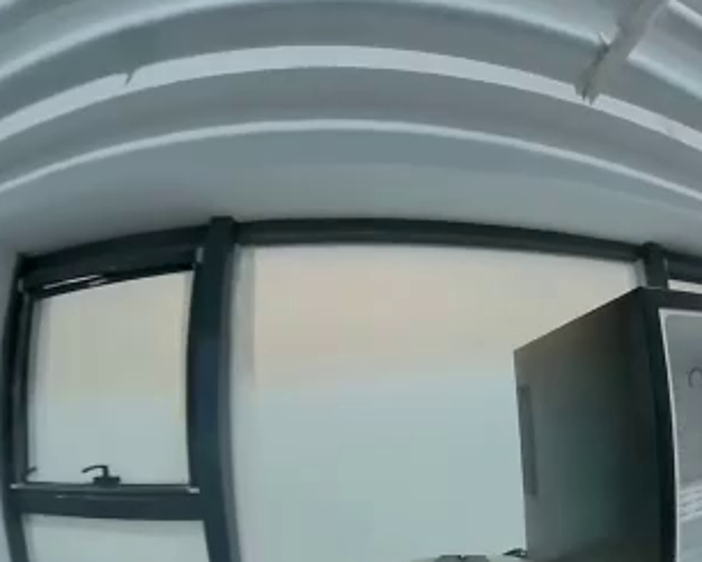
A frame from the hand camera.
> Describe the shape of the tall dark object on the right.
It is boxy, with flat sides and straight edges.
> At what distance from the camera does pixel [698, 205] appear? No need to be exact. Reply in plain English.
The depth is 98cm.
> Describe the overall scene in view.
The view looks up at a wall of large, dark-framed windows beneath a pale ceiling with long ridges that look curved. A tall, dark, boxy cabinet or appliance with a light interior stands at the right. The light through the glass is pale, with a faint peach tint toward the top.
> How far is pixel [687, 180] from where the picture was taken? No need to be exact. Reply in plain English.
Roughly 102cm from the viewpoint.
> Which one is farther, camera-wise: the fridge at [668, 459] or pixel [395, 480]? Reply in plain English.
Probably pixel [395, 480].
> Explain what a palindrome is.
A palindrome is a word or phrase that reads the same forwards and backwards, such as "level".
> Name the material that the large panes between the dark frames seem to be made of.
Glass, by the look of it
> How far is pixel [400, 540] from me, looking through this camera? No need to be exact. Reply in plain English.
The depth is 85cm.
